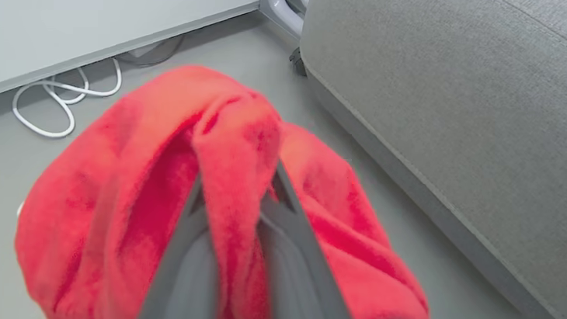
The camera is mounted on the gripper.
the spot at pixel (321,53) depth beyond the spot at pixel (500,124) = 18.9 centimeters
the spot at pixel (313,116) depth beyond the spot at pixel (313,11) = 15.9 centimeters
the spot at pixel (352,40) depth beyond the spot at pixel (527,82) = 15.0 centimeters
